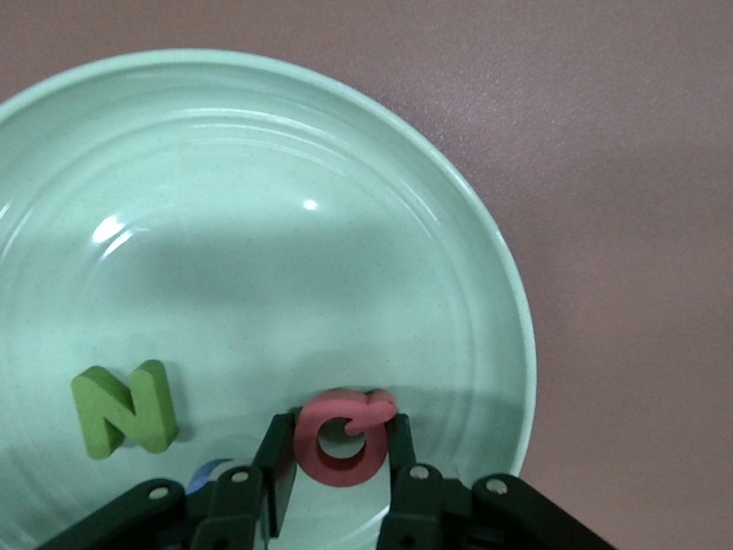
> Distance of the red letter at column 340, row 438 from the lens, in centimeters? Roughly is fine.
16 centimeters
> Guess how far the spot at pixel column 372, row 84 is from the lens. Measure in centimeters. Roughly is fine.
14 centimeters
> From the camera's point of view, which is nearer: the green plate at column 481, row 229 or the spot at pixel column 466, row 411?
the green plate at column 481, row 229
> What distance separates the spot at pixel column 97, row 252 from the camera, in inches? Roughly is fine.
6 inches
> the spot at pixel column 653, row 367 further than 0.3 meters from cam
no
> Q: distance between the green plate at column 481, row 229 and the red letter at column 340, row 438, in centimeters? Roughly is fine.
9 centimeters
